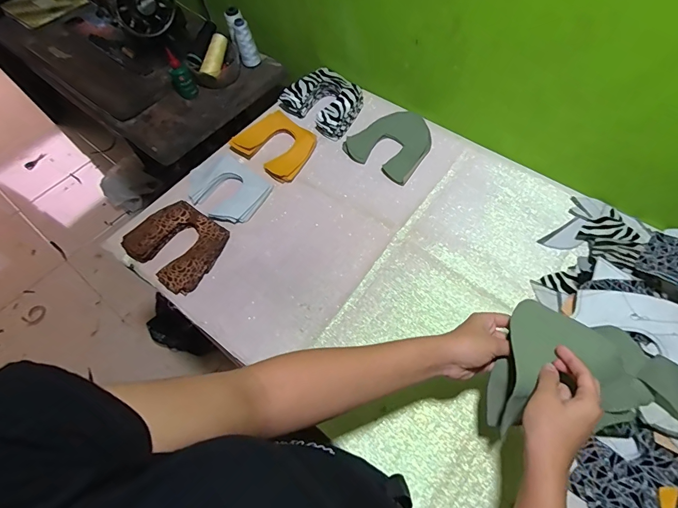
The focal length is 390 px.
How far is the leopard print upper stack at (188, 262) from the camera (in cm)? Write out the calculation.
Edges: (145, 219), (210, 271)
True size ≈ 14.8 cm
Apparent size = √((210 − 145)² + (271 − 219)²) = 83 px
Depth = focal length × true size / apparent size = 390 × 14.8 / 83 = 69.5 cm
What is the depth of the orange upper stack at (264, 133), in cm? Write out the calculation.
Edges: (241, 131), (300, 171)
True size ≈ 14.7 cm
Apparent size = √((300 − 241)² + (171 − 131)²) = 71 px
Depth = focal length × true size / apparent size = 390 × 14.7 / 71 = 80.7 cm
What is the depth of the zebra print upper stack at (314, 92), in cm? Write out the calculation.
Edges: (286, 87), (350, 126)
True size ≈ 16.6 cm
Apparent size = √((350 − 286)² + (126 − 87)²) = 75 px
Depth = focal length × true size / apparent size = 390 × 16.6 / 75 = 86.3 cm
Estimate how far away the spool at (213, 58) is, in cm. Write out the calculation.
Edges: (222, 34), (207, 76)
True size ≈ 10.5 cm
Apparent size = √((222 − 207)² + (76 − 34)²) = 45 px
Depth = focal length × true size / apparent size = 390 × 10.5 / 45 = 91.0 cm
